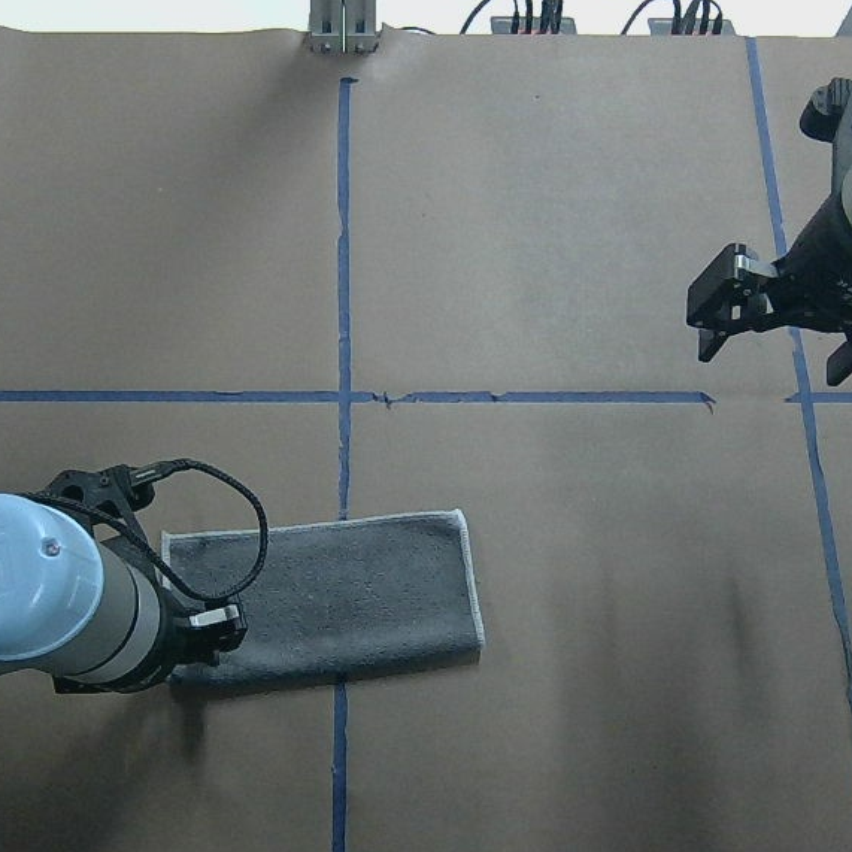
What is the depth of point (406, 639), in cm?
80.5
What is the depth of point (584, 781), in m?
0.787
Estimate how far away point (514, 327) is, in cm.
92.6
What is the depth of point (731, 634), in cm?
82.6
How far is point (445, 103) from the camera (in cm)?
101.6
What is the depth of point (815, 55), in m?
1.030
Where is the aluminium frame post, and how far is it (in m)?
(342, 18), 0.990 m
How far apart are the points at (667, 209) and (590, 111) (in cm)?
13.0
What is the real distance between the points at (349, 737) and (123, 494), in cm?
26.9
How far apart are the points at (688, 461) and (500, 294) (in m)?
0.222
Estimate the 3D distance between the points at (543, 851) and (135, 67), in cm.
81.6
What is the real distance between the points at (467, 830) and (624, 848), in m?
0.116
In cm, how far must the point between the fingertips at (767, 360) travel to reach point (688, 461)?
16.2
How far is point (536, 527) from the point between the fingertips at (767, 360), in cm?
22.2
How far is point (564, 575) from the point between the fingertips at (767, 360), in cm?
22.5
